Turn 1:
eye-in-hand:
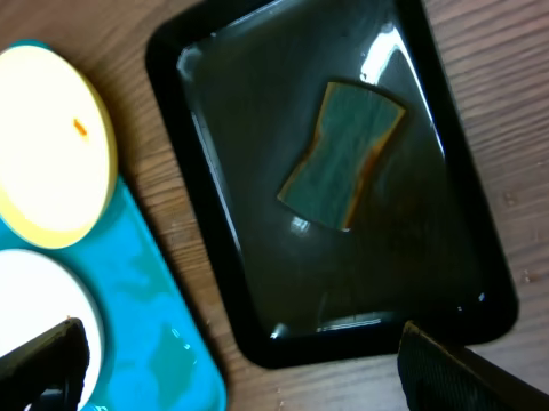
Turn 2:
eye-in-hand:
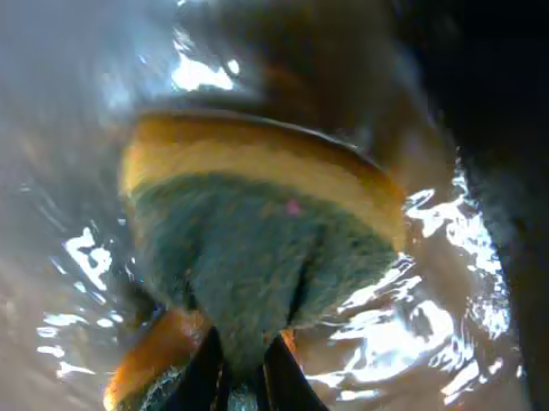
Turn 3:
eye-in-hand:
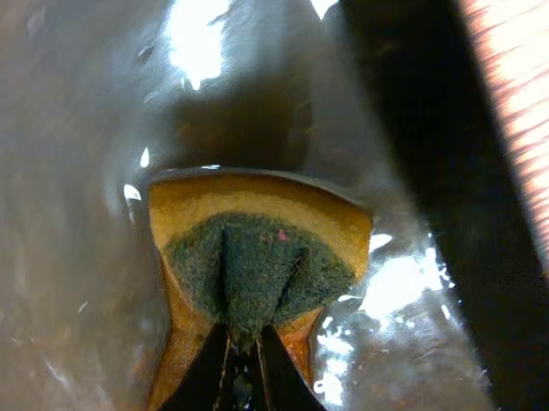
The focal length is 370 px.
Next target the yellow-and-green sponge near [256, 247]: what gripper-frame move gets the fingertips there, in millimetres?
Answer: right 4 mm, then up 23 mm, then forward 8 mm
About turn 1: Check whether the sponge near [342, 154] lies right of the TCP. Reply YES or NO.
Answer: YES
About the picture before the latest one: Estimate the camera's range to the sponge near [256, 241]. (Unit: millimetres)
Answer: 85 mm
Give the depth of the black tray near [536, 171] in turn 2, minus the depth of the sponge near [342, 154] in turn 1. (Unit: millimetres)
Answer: -165 mm
